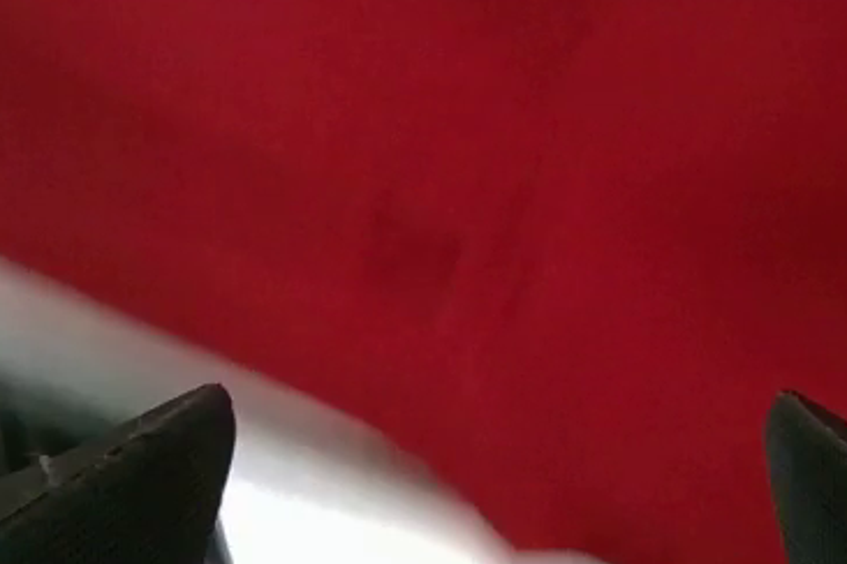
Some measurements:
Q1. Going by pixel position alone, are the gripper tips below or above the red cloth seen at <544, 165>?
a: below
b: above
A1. a

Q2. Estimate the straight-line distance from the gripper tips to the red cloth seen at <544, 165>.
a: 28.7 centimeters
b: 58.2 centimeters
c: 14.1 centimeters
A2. c

